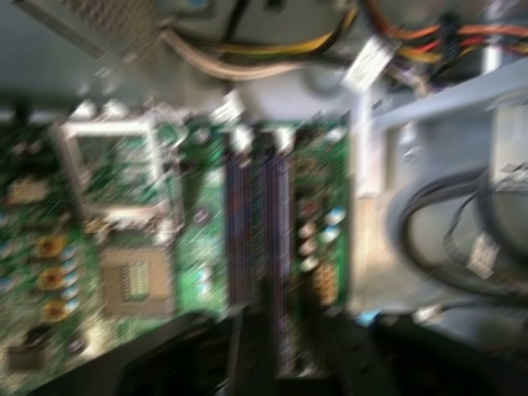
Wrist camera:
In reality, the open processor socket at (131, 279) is 0.040 meters wide.
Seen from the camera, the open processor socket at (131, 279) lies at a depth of 0.183 meters.
